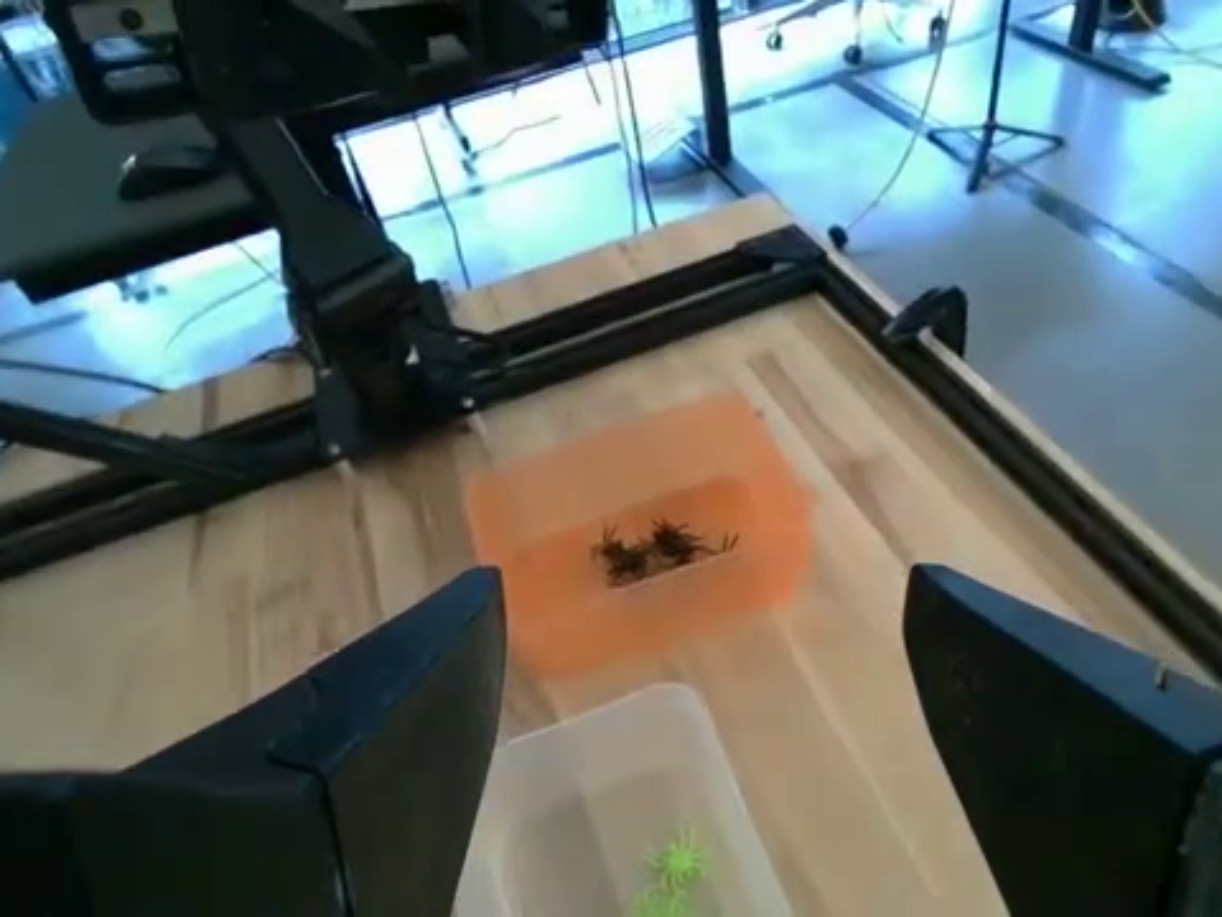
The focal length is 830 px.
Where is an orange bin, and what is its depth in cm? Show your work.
Pixel: (683, 467)
Endpoints: (609, 428), (681, 637)
Span in the image = √((681 - 609)² + (637 - 428)²) = 221 px
Actual span ≈ 14.3 cm
Depth = focal length × actual span / span in the image = 830 × 14.3 / 221 = 53.7 cm
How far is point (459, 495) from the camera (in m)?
0.605
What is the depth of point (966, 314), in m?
0.642
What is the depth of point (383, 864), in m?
0.068
